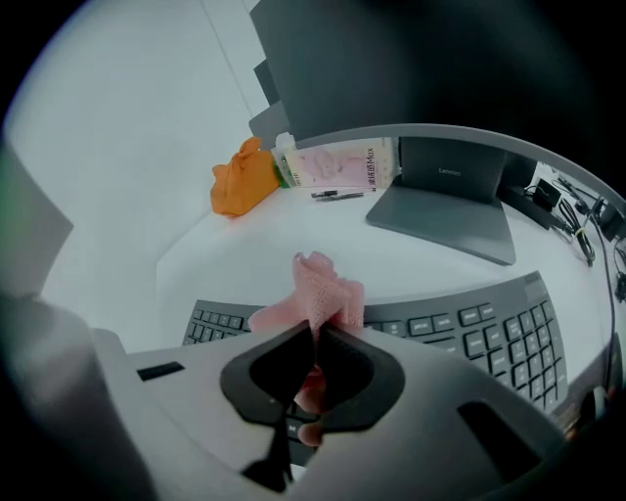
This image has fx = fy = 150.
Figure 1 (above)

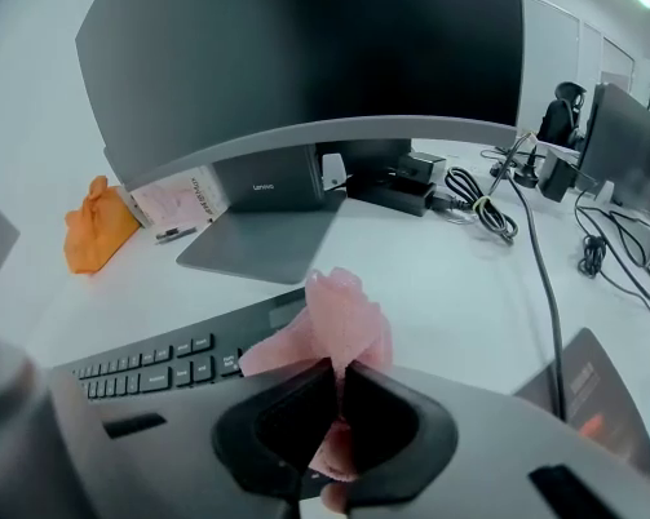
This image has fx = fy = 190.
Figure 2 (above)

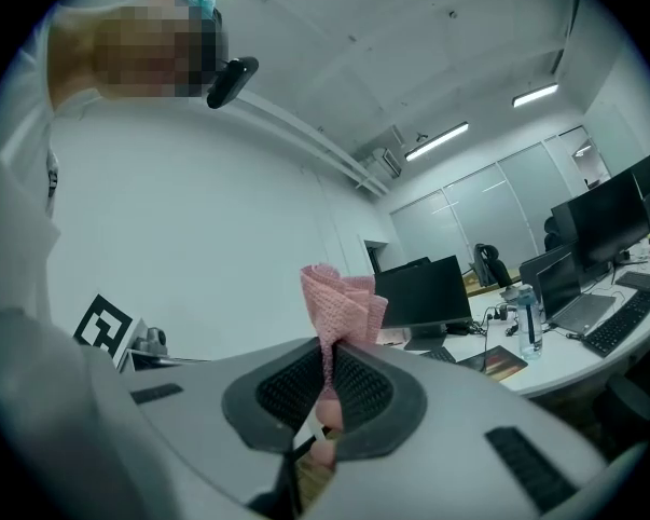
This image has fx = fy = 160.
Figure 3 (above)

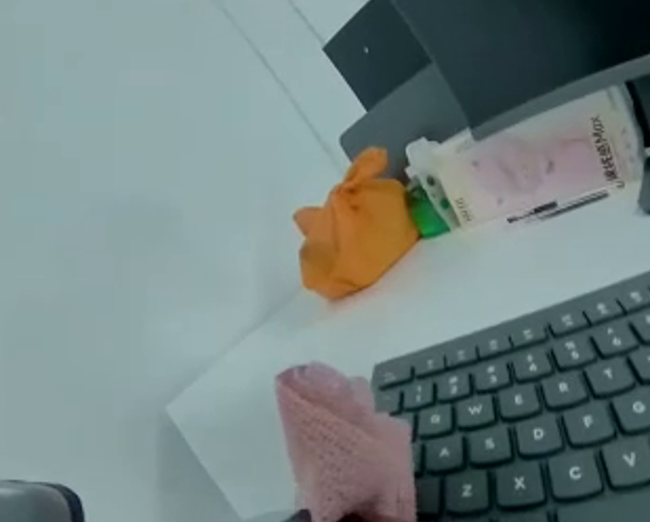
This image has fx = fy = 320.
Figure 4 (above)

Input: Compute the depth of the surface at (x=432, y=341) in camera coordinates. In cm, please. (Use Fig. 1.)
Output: approx. 7.8 centimeters
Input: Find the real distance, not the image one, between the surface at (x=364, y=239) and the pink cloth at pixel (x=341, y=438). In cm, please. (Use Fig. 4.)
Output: approx. 42.9 centimeters
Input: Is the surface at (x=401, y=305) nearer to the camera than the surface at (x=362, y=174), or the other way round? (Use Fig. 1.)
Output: the surface at (x=401, y=305)
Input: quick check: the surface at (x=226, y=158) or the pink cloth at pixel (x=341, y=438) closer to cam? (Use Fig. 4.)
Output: the pink cloth at pixel (x=341, y=438)
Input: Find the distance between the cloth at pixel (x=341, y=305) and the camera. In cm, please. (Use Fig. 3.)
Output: approx. 9.6 centimeters
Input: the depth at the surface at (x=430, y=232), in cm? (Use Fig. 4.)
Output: approx. 55.5 centimeters
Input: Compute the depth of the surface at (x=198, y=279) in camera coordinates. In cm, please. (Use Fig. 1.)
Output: approx. 25.6 centimeters
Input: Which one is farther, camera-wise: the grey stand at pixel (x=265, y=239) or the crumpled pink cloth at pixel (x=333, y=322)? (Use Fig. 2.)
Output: the grey stand
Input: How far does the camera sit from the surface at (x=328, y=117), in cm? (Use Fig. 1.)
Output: approx. 18.4 centimeters
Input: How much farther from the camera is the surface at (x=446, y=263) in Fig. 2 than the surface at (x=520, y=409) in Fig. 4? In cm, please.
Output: 6.9 centimeters
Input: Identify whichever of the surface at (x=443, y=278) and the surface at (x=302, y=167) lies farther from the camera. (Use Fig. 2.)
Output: the surface at (x=302, y=167)
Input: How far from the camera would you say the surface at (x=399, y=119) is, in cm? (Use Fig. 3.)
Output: approx. 204.9 centimeters
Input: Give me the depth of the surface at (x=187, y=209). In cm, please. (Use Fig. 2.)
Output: approx. 34.5 centimeters
